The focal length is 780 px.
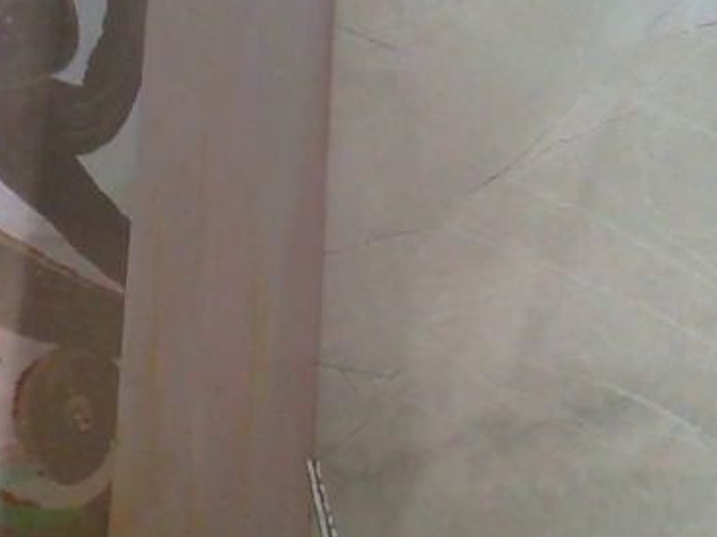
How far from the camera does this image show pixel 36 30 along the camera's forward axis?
6.8 cm

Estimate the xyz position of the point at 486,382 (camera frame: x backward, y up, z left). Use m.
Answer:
(-0.135, -0.020, -0.022)

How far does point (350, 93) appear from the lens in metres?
0.15

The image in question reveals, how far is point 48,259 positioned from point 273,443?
0.06m

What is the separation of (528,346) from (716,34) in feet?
0.20

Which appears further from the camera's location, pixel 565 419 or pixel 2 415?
pixel 565 419

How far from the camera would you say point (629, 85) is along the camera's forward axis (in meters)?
0.14

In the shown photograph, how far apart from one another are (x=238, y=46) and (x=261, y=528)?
0.07m

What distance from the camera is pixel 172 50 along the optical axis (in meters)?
0.09

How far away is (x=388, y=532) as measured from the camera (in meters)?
0.13

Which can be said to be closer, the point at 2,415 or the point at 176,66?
the point at 2,415

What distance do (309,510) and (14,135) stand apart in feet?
0.30

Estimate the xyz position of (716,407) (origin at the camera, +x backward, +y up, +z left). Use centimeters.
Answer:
(-12.5, -2.3, -5.8)

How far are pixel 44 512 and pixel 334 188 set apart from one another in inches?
3.80

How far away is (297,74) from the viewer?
0.13 meters

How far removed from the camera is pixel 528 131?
143 millimetres

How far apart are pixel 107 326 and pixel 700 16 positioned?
116 mm

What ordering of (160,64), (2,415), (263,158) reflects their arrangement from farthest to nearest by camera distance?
(263,158) > (160,64) > (2,415)

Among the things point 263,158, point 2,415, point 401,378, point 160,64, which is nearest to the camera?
point 2,415

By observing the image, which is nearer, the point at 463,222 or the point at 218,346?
the point at 218,346

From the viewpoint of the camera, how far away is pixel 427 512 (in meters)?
0.13

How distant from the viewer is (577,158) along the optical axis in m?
0.14

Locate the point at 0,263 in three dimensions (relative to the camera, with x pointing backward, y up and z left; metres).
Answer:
(-0.064, 0.000, 0.030)
